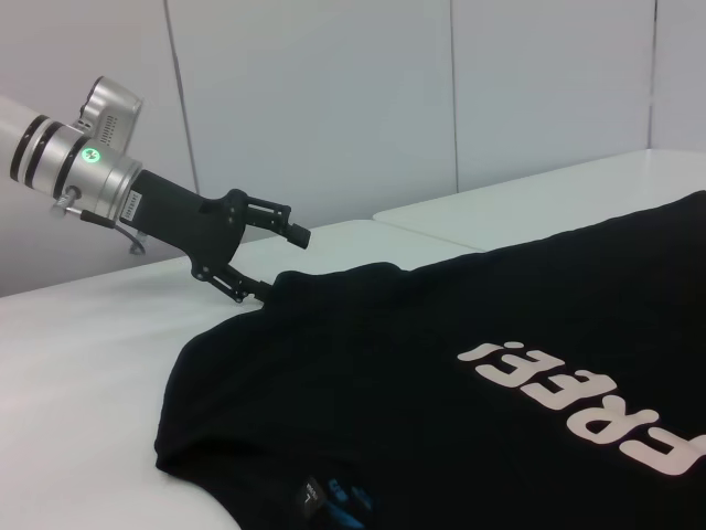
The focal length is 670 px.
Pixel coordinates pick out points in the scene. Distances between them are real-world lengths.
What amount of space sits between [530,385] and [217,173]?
0.574m

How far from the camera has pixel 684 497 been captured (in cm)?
31.2

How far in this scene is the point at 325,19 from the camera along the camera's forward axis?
0.890 meters

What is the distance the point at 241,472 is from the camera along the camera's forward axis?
0.360 meters

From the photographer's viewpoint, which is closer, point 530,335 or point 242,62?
point 530,335

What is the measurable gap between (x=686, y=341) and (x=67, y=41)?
704mm

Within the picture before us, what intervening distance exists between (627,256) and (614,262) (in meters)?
0.020

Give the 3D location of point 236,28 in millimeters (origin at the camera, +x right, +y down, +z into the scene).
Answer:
(-154, -299, 844)

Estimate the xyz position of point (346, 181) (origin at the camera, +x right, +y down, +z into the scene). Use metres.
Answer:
(-0.018, -0.122, 0.962)

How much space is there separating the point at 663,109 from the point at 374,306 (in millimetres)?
842

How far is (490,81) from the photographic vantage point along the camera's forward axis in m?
1.027

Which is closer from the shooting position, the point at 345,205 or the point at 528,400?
the point at 528,400

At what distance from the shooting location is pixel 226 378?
46.5 cm

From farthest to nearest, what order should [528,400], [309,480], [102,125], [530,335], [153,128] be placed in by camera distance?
[153,128], [102,125], [530,335], [528,400], [309,480]

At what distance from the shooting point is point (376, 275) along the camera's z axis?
62.6cm

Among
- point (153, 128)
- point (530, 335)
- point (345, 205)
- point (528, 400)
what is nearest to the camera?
point (528, 400)

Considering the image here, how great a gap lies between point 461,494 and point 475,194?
0.710m

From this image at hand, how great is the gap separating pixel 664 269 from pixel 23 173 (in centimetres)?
56.1

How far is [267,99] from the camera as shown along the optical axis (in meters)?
0.882

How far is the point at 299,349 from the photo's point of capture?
1.653 ft

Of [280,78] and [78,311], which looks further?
[280,78]

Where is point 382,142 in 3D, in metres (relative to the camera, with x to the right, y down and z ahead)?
(0.033, -0.179, 0.971)

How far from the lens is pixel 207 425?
1.313ft
